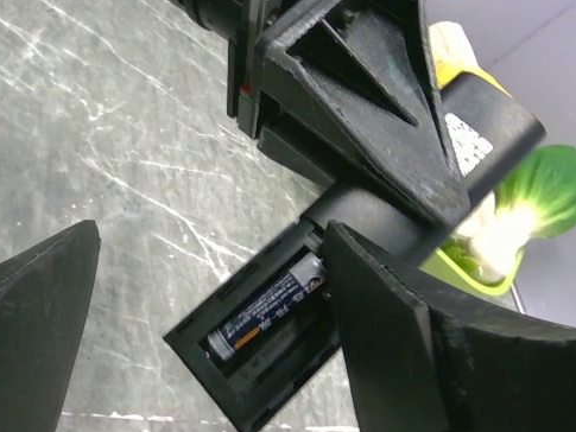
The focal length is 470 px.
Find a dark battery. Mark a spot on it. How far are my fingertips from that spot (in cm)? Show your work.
Where the fingertips would meet: pixel (209, 234), depth ≈ 14.9 cm
Dark battery: pixel (303, 279), depth ≈ 14.6 cm
Ahead = object depth − fingertip depth = 14.6 − 14.9 = -0.3 cm
Right of the fingertips ≈ 3.0 cm
Down from the fingertips ≈ 1.4 cm
Straight-line distance = √(ahead² + right² + down²) = √((-0.3)² + 3.0² + 1.4²) = 3.3 cm
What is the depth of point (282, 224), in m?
0.481
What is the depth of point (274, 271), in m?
0.149
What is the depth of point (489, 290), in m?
0.465
